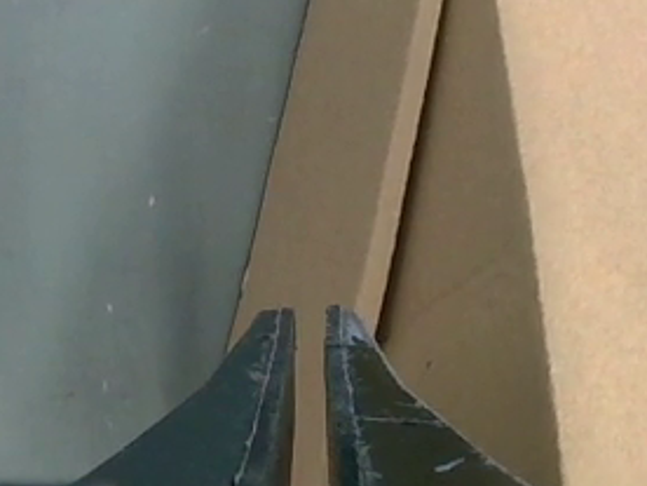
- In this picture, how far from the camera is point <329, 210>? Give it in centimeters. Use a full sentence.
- From where the picture was taken, point <329, 210> is about 19.7 centimeters away.
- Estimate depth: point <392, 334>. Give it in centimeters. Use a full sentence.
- In camera coordinates, point <392, 334> has a depth of 17.5 centimeters.
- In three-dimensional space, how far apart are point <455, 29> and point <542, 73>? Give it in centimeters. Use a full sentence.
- The estimated distance from point <542, 73> to point <455, 29> is 2.0 centimeters.
